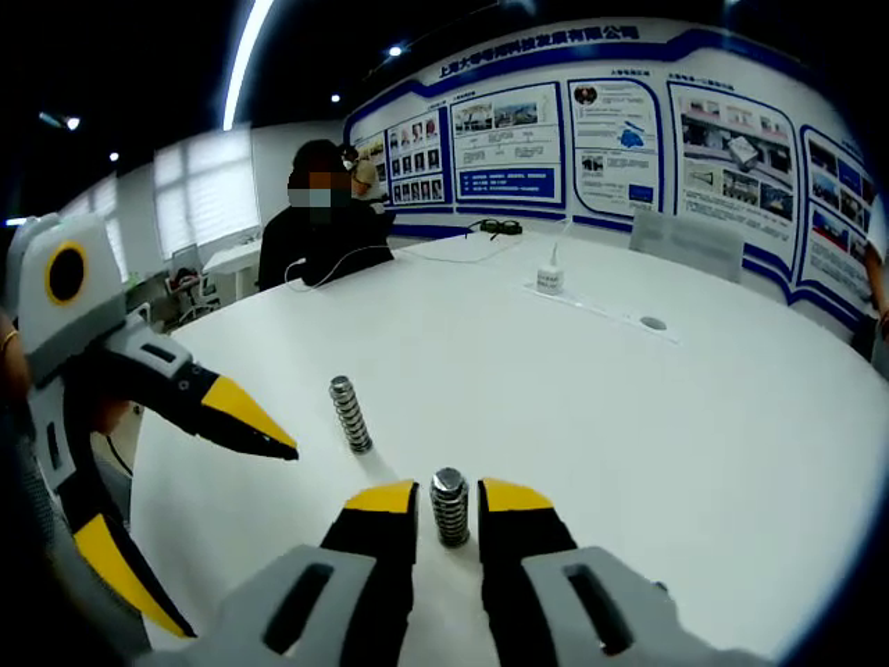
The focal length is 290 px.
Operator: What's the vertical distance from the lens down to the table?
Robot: roughly 15.4 cm
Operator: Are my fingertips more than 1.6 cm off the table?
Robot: yes
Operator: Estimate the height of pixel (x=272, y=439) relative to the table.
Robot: roughly 7.6 cm
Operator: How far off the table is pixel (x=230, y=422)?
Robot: roughly 8.5 cm
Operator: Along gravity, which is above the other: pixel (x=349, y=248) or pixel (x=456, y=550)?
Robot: pixel (x=349, y=248)
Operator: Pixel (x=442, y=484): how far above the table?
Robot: roughly 5.7 cm
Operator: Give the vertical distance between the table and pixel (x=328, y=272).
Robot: roughly 1.8 cm
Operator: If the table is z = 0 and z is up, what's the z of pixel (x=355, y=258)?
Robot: roughly 2.6 cm
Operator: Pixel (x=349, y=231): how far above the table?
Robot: roughly 9.3 cm
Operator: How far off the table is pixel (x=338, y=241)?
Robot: roughly 7.5 cm
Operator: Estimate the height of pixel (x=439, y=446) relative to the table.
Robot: roughly 0.0 cm
